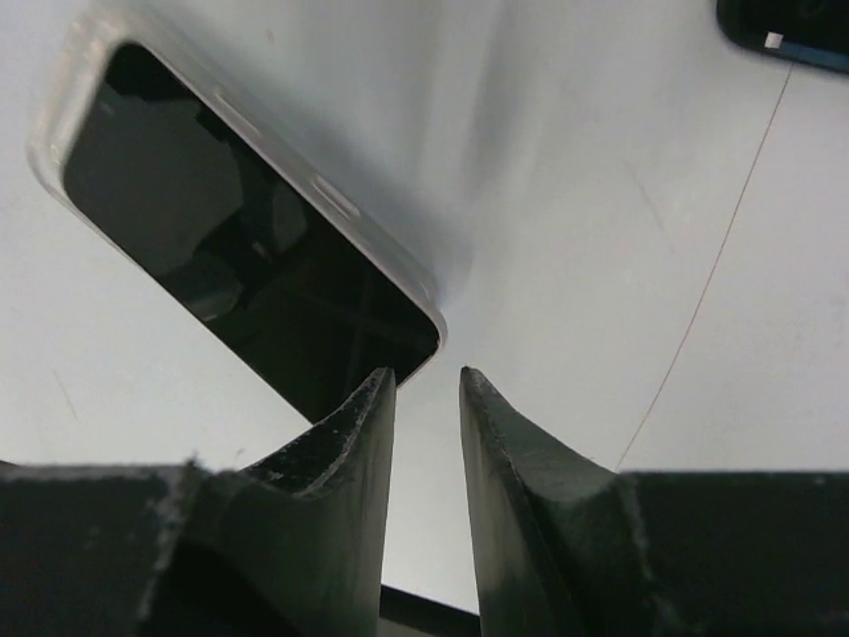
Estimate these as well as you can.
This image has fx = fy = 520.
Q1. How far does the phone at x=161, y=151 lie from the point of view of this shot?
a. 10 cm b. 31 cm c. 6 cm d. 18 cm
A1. d. 18 cm

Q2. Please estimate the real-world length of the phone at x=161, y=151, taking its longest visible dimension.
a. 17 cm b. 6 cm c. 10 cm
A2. a. 17 cm

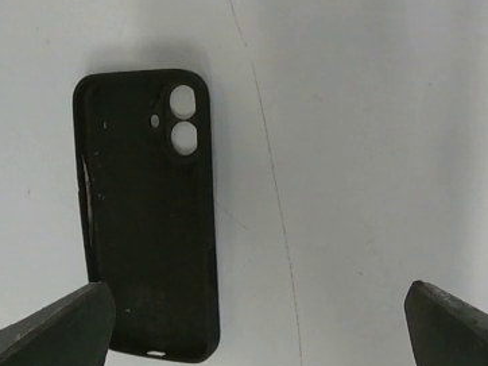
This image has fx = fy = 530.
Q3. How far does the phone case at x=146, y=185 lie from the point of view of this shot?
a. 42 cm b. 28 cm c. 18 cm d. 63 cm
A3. b. 28 cm

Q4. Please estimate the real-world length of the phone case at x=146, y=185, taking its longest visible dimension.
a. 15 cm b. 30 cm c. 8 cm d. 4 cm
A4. a. 15 cm

